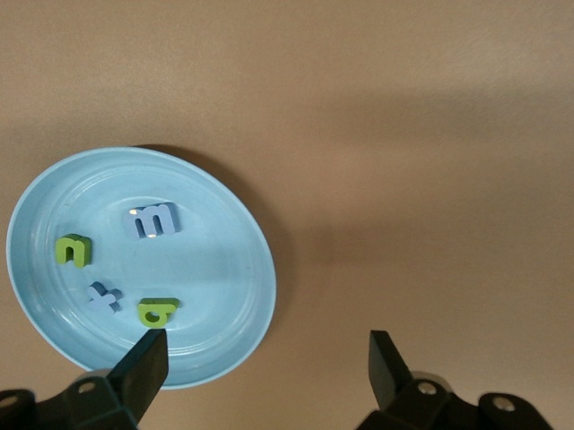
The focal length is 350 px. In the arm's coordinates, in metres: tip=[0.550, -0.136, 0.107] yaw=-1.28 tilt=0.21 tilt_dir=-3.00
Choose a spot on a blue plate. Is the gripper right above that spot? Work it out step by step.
Blue plate: at (212, 264)
Where the gripper would land: (280, 255)
Gap right in the image ≈ -0.054 m
Gap up in the image ≈ -0.006 m
Image right, in the arm's axes = (cos(yaw), sin(yaw)) = (cos(-1.28), sin(-1.28)) = (0.287, -0.958)
Image up, in the arm's axes = (-sin(yaw), cos(yaw)) = (0.958, 0.287)
Move = gap right · image right + gap up · image up = -0.054 · (0.287, -0.958) + (-0.006) · (0.958, 0.287) = (-0.021, 0.050) m
Goal = tip + move = (0.550, -0.136) + (-0.021, 0.050) = (0.529, -0.086) m
Distance to move = √((-0.021)² + 0.050²) = 0.054 m
Lined up (within 0.02 m)? 0.054 ≥ 0.02, so no
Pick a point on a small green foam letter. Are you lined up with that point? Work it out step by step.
Small green foam letter: at (73, 246)
Where the gripper would land: (280, 255)
Gap right in the image ≈ -0.159 m
Gap up in the image ≈ 0.014 m
Image right, in the arm's axes = (cos(yaw), sin(yaw)) = (cos(-1.28), sin(-1.28)) = (0.287, -0.958)
Image up, in the arm's axes = (-sin(yaw), cos(yaw)) = (0.958, 0.287)
Move = gap right · image right + gap up · image up = -0.159 · (0.287, -0.958) + 0.014 · (0.958, 0.287) = (-0.032, 0.156) m
Goal = tip + move = (0.550, -0.136) + (-0.032, 0.156) = (0.518, 0.020) m
Distance to move = √((-0.032)² + 0.156²) = 0.159 m
Lined up (within 0.02 m)? 0.159 ≥ 0.02, so no
